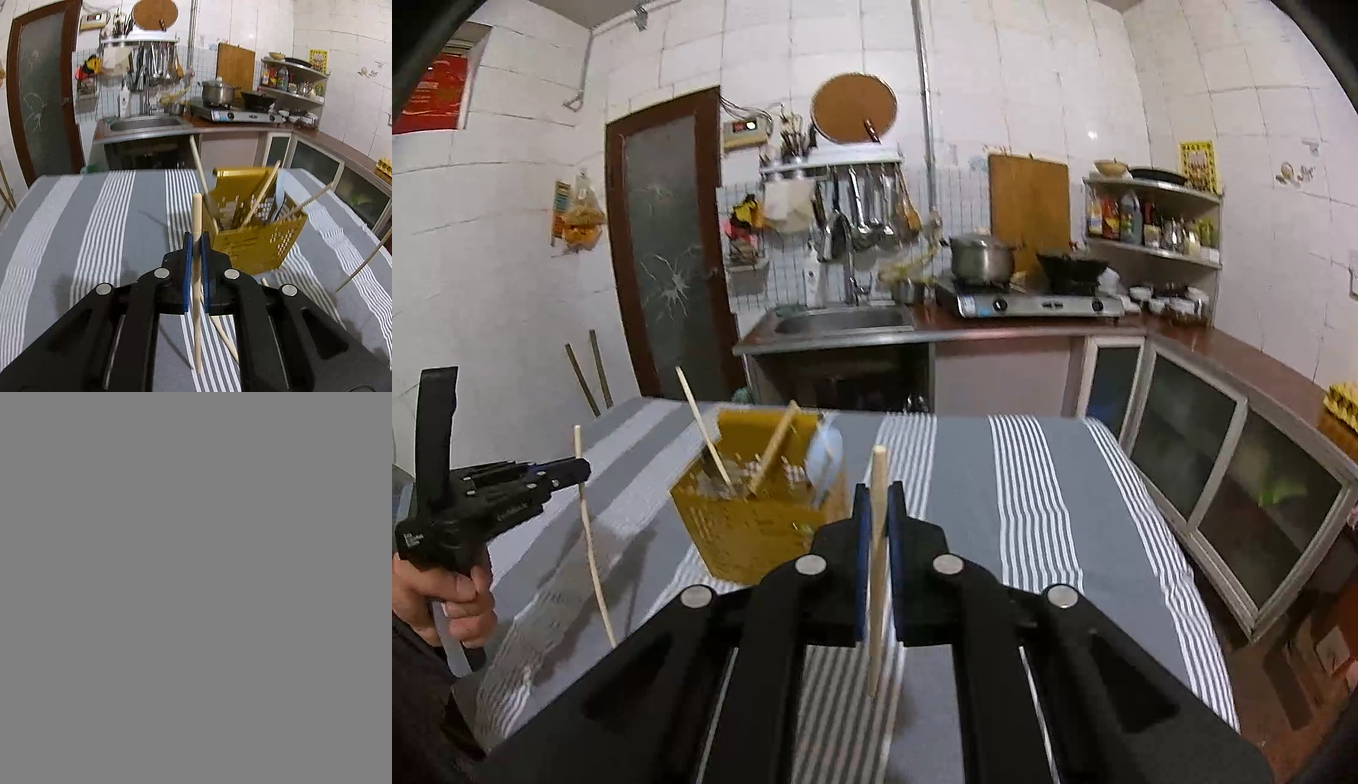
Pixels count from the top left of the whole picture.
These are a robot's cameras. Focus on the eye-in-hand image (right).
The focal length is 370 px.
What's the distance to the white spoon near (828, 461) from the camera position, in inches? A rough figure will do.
Around 13 in.
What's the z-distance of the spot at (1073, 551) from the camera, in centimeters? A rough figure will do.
Around 34 cm.
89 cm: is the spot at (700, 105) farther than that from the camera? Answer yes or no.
Yes.
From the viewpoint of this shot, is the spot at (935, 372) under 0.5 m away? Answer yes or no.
No.
